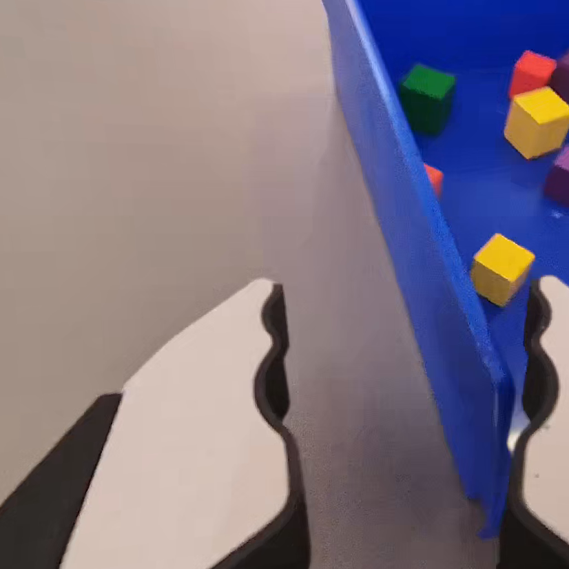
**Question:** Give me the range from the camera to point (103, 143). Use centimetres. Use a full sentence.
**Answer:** From the lens, point (103, 143) is about 33 centimetres away.

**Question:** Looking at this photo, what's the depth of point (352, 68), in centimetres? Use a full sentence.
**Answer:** Looking through the camera, point (352, 68) is about 24 centimetres away.

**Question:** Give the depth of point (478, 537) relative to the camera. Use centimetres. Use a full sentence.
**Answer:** In camera coordinates, point (478, 537) has a depth of 18 centimetres.

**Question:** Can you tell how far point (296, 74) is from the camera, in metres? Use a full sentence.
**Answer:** In this image, the depth of point (296, 74) is roughly 0.36 metres.

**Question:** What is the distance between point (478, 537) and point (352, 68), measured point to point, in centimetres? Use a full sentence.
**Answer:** distance from point (478, 537) to point (352, 68) is roughly 19 centimetres

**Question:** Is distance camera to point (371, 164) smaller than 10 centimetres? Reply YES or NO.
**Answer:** NO.

